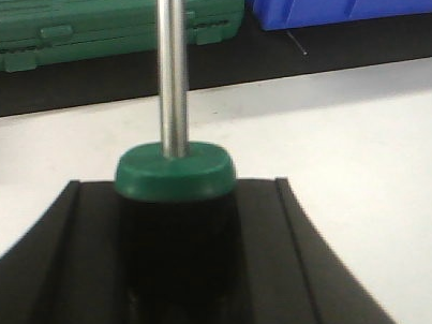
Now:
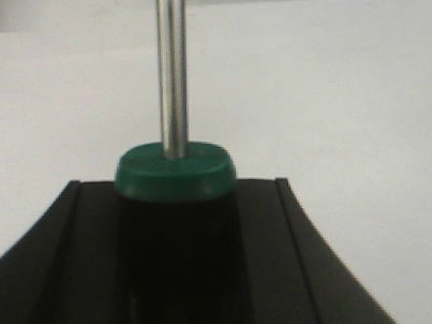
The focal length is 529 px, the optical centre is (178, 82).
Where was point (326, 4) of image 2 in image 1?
[384, 107]
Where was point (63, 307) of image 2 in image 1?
on the gripper
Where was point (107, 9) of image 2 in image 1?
[115, 135]
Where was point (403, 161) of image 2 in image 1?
out of view
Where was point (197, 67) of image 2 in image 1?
hidden
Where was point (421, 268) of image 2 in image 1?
out of view
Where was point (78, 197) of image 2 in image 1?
on the gripper
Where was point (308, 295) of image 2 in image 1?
on the gripper
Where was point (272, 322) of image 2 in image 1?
on the gripper
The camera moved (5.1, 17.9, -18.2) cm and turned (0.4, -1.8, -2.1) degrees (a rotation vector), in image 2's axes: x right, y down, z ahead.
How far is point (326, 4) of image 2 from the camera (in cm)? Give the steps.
In image 1: (384, 107)
Lens distortion: small
Without the rotation = (384, 107) rotated by (-0.4, 1.8, 2.1) degrees = (402, 119)
Shift in y = 119 - 4 = 115 px
Pixels from centre = 119 - 82 = 37 px
Depth = (focal length * move down - pixels from centre * move ahead) / shift = (529 * 17.9 - 37 * (-18.2)) / 115 = (9469.1 - (-673.4)) / 115 = 10142.5 / 115 = 88.2 cm
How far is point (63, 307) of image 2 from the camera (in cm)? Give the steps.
In image 1: it moves with the camera, so can't triangulate
Depth ≈ 7.4 cm
